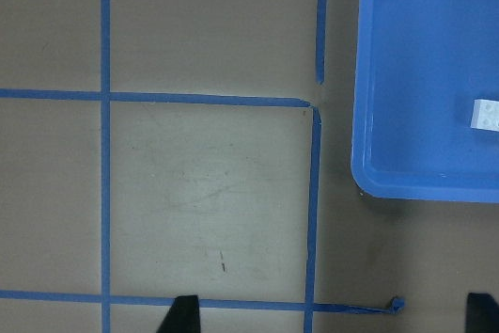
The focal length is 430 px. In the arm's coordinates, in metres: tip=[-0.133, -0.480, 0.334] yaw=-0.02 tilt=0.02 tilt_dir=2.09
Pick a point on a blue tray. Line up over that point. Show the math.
Blue tray: at (464, 23)
Going straight down, the gripper lands at: (315, 166)
Offset right in the image ≈ 0.165 m
Offset up in the image ≈ 0.158 m
Image right, in the arm's axes = (cos(yaw), sin(yaw)) = (cos(-0.02), sin(-0.02)) = (1.000, -0.020)
Image up, in the arm's axes = (-sin(yaw), cos(yaw)) = (0.020, 1.000)
Move = offset right * image right + offset up * image up = 0.165 * (1.000, -0.020) + 0.158 * (0.020, 1.000) = (0.168, 0.155) m
Goal = tip + move = (-0.133, -0.480) + (0.168, 0.155) = (0.035, -0.325) m
Length of the move = sqrt(0.168^2 + 0.155^2) = 0.229 m
Lined up before the move (within 0.02 m)? 0.229 >= 0.02, so no
